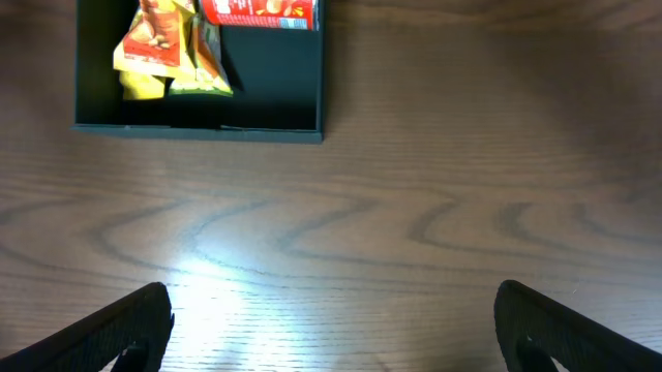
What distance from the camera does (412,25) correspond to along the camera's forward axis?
0.34m

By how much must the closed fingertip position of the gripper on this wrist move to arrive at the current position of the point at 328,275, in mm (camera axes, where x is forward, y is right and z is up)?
(252, 1, -59)

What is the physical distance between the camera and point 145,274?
34.5 centimetres

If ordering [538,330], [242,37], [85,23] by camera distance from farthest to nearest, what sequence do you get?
[242,37] > [85,23] > [538,330]

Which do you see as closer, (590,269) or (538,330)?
(538,330)

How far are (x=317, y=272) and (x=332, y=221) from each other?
5.5 cm

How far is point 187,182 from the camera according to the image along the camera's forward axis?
1.125 feet

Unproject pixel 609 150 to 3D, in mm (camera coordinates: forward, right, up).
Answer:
(347, 294, 36)

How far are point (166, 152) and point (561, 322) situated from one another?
0.35 metres

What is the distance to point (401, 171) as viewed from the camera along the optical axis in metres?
0.34

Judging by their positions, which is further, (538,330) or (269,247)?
(269,247)

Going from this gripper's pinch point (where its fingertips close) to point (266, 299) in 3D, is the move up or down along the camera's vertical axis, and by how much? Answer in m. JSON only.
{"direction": "down", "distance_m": 0.084}

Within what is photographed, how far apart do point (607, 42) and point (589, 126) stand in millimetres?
88

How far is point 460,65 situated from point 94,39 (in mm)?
338

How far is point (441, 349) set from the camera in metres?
0.35

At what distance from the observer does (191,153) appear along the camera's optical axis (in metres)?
0.34

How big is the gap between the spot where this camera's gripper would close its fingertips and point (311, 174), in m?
0.25

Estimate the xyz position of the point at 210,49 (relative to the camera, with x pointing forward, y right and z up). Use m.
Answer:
(0.316, -0.111, 0.128)

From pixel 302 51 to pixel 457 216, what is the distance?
23.2 centimetres

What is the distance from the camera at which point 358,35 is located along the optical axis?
34.2cm

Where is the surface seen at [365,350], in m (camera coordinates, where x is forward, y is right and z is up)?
(0.349, 0.039, -0.174)

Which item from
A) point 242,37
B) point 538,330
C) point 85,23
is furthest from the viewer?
point 242,37

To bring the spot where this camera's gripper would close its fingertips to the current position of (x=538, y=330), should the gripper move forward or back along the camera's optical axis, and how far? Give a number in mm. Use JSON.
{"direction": "back", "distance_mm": 19}

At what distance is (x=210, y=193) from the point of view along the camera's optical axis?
344mm

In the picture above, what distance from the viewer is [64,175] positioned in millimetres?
341

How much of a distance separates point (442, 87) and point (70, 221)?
16.00 inches
